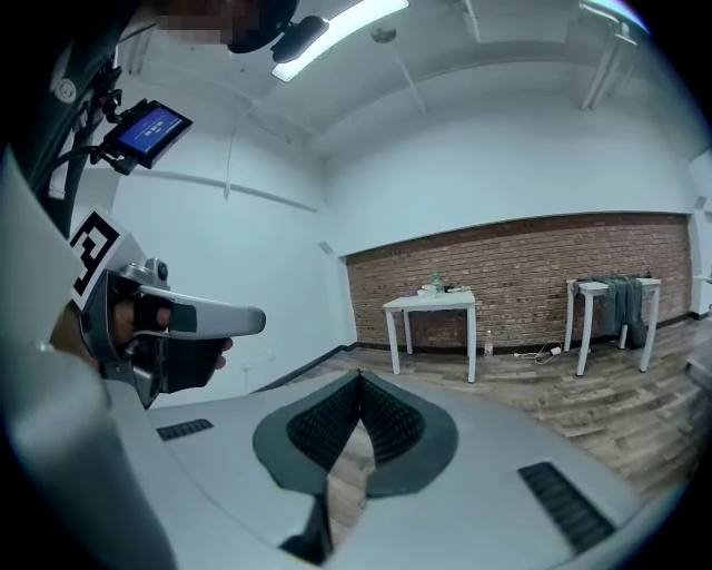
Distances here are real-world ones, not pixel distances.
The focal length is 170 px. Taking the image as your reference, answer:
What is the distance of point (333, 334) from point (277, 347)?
2.895 feet

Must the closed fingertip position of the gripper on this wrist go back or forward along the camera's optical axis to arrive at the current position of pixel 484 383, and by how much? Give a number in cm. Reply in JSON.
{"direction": "forward", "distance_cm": 104.5}

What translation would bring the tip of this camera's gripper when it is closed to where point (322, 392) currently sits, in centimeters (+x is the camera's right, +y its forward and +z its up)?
(-1.3, -2.7, -0.1)

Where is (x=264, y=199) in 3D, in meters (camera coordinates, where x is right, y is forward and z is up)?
(-1.066, 1.607, 0.991)

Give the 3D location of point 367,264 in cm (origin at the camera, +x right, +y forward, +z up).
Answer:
(11.1, 230.5, 33.3)

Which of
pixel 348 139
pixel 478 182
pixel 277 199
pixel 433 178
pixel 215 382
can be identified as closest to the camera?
pixel 215 382

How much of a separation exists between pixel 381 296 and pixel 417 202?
4.123 ft

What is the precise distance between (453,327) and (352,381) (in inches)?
79.98

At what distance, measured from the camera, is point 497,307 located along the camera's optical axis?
149.3 cm

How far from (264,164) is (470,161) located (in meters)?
2.30

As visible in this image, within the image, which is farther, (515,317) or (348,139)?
(348,139)

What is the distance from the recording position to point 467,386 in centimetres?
118.2

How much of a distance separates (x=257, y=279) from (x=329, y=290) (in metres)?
1.04

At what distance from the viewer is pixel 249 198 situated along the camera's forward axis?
146.6cm

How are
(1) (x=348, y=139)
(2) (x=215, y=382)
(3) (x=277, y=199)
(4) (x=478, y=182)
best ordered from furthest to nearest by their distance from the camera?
(1) (x=348, y=139), (3) (x=277, y=199), (4) (x=478, y=182), (2) (x=215, y=382)

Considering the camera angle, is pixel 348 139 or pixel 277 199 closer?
pixel 277 199

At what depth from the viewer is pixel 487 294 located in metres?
1.54

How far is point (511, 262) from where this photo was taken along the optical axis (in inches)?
54.30

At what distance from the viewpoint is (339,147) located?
2.15 metres

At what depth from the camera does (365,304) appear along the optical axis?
7.835 feet

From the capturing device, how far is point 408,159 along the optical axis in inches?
66.22

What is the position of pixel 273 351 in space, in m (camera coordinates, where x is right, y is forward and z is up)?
(-0.913, 1.603, -0.662)

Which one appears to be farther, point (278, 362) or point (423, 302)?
point (278, 362)

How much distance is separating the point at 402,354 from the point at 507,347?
1260mm

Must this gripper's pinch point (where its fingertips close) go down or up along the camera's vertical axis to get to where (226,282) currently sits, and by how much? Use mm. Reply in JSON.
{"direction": "up", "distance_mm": 110}

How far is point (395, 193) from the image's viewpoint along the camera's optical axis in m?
1.83

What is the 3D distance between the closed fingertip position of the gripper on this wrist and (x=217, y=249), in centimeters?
173.1
